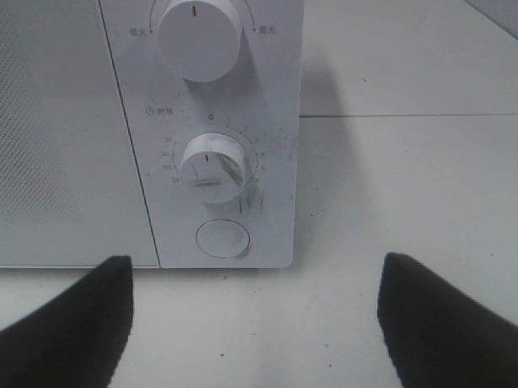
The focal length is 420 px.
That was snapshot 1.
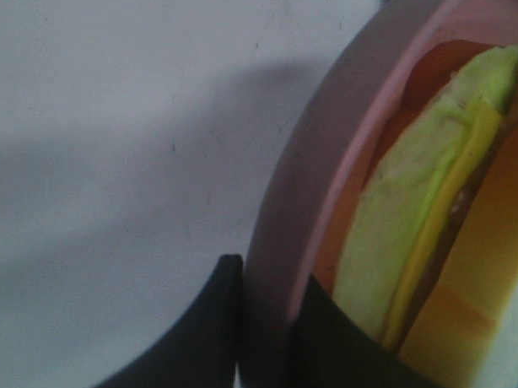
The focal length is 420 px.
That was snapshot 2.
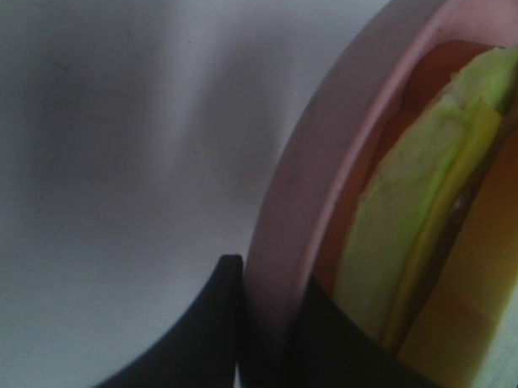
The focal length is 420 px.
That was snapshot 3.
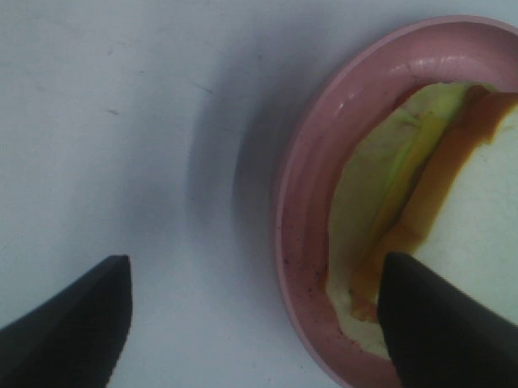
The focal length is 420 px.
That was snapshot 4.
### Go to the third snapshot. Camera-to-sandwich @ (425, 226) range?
120 millimetres.

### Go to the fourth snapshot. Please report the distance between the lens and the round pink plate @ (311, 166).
215 millimetres.

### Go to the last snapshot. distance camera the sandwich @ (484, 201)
201 millimetres.

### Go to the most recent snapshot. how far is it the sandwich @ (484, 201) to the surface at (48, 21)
208 millimetres.

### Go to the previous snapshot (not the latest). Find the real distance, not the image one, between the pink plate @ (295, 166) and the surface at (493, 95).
72 millimetres.

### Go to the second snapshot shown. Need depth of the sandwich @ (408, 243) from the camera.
117 millimetres.

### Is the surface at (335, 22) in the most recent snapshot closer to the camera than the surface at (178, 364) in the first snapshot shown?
Yes.

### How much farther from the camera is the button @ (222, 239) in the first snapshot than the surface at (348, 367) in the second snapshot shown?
214 millimetres.

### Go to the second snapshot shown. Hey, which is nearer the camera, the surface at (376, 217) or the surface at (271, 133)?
The surface at (376, 217).

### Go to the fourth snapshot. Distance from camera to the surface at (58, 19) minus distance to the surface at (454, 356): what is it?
87 millimetres.

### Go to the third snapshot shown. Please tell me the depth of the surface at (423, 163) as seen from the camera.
118 millimetres.

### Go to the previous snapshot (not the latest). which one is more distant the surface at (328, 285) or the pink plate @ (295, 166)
The surface at (328, 285).

